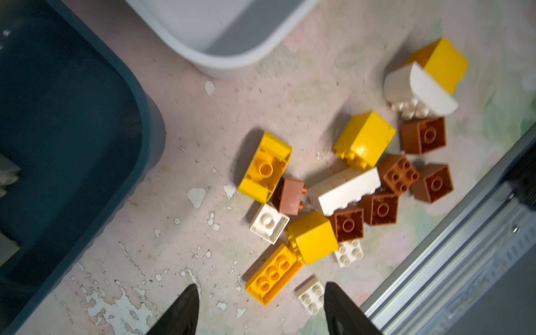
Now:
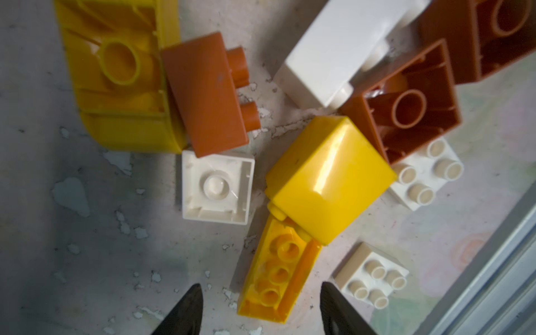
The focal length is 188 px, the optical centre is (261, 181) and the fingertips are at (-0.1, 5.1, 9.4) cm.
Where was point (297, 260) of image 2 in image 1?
[285, 271]
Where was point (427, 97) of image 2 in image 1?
[355, 224]
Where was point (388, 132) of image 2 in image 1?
[339, 229]
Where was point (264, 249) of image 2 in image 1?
[274, 259]
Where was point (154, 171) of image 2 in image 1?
[240, 202]
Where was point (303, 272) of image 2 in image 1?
[286, 278]
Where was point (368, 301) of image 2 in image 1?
[308, 308]
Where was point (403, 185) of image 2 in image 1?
[339, 253]
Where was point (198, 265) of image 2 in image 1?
[233, 256]
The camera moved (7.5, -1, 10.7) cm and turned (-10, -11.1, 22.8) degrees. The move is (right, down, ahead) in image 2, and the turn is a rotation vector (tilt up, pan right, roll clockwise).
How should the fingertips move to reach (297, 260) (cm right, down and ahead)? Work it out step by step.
In image 1: (285, 271)
Lens distortion: small, but non-square pixels can throw off triangulation
Depth ~ 10.5 cm
Right of the camera ~ 2.0 cm
Down from the camera ~ 4.1 cm
Offset = (right, down, depth) - fingertips = (2.0, 4.1, 10.5) - (-0.1, 5.1, 9.4) = (2.1, -1.0, 1.1) cm
Would the fingertips close on that exact spot? maybe
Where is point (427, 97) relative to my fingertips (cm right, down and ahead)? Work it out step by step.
In image 1: (355, 224)
Lens distortion: small, but non-square pixels can throw off triangulation
Depth ~ 8.0 cm
Right of the camera ~ 7.1 cm
Down from the camera ~ -3.4 cm
Offset = (right, down, depth) - fingertips = (7.1, -3.4, 8.0) - (-0.1, 5.1, 9.4) = (7.2, -8.5, -1.4) cm
Would the fingertips close on that exact spot? no
